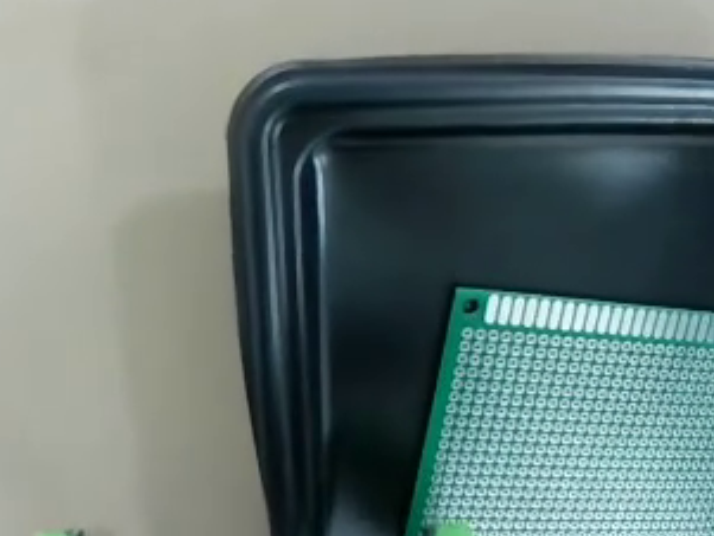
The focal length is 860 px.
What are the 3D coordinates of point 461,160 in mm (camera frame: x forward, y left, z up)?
(145, -18, 18)

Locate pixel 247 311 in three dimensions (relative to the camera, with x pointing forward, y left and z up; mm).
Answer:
(117, 15, -6)

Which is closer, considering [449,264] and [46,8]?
[46,8]

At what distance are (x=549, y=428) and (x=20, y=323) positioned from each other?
10.2 cm

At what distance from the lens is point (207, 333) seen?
0.485 feet

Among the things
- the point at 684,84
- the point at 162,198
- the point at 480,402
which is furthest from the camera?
the point at 480,402

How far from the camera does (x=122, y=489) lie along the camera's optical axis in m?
0.154

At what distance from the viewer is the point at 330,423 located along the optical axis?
0.156 metres

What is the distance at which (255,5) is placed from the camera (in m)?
0.133

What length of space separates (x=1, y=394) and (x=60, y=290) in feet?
0.078

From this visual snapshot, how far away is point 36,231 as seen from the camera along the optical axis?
0.451 feet

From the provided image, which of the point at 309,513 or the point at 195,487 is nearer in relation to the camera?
the point at 309,513

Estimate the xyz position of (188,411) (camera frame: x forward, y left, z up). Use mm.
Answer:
(151, 30, -26)

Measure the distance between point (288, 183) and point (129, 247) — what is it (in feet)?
0.135

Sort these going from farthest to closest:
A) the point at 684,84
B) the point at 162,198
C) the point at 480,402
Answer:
1. the point at 480,402
2. the point at 162,198
3. the point at 684,84

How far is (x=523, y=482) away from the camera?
6.58 inches

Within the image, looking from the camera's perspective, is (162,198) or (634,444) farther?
(634,444)

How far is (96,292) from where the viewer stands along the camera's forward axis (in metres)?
0.142

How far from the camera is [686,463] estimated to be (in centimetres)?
17.3

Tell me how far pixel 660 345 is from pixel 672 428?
20mm

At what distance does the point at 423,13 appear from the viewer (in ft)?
0.454

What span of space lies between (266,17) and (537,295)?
0.069 meters

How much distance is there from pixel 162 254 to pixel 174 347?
0.056ft
